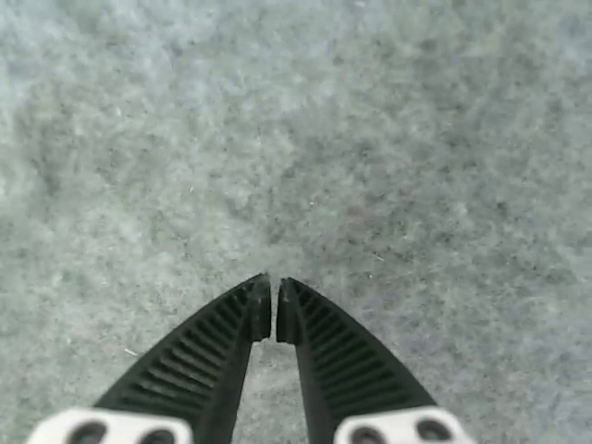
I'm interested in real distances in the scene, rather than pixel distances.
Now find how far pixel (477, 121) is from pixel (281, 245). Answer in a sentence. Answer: The segment joining pixel (281, 245) and pixel (477, 121) has a length of 7.4 centimetres.
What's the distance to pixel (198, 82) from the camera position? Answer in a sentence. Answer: Pixel (198, 82) appears at a camera distance of 12.9 centimetres.
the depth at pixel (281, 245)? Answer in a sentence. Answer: Relative to the camera, pixel (281, 245) sits at a depth of 13.8 centimetres.
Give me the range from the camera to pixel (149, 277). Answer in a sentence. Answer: The picture puts pixel (149, 277) at a depth of 14.0 centimetres.
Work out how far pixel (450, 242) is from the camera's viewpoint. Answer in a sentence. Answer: In this image, the depth of pixel (450, 242) is roughly 13.8 centimetres.
